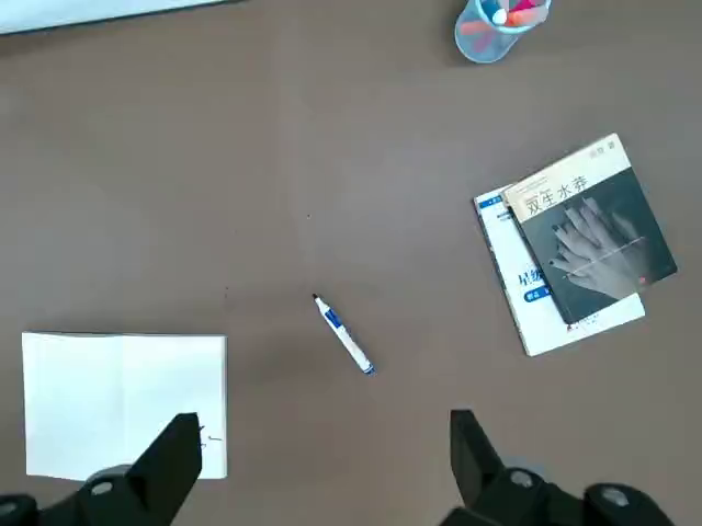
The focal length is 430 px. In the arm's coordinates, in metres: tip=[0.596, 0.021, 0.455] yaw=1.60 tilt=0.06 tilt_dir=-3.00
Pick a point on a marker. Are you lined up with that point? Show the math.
Marker: at (330, 317)
Going straight down, the gripper lands at: (349, 287)
Gap right in the picture ≈ -0.026 m
Gap up in the picture ≈ -0.040 m
Picture right, in the arm's axes = (cos(yaw), sin(yaw)) = (cos(1.60), sin(1.60)) = (-0.029, 1.000)
Picture up, in the arm's axes = (-sin(yaw), cos(yaw)) = (-1.000, -0.029)
Move = gap right * picture right + gap up * picture up = -0.026 * (-0.029, 1.000) + (-0.040) * (-1.000, -0.029) = (0.041, -0.025) m
New position = tip + move = (0.596, 0.021) + (0.041, -0.025) = (0.637, -0.004) m
Length of the move = sqrt(0.041^2 + (-0.025)^2) = 0.048 m
Lined up (within 0.02 m)? 0.048 >= 0.02, so no
